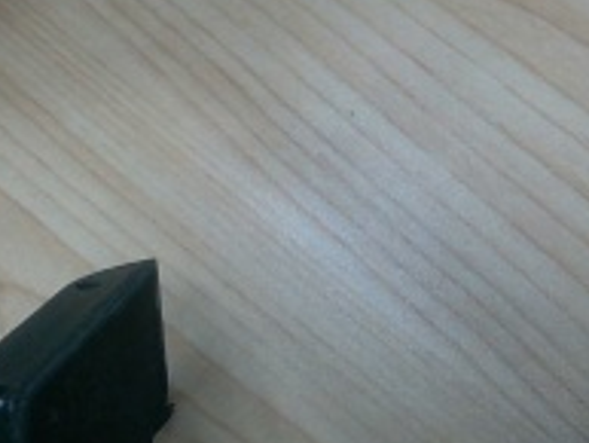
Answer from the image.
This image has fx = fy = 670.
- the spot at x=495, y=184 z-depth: 117 millimetres.
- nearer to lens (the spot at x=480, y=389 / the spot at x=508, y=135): The spot at x=480, y=389.
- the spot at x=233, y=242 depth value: 116 millimetres.
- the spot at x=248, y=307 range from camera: 109 millimetres.
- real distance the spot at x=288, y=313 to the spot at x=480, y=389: 33 millimetres.
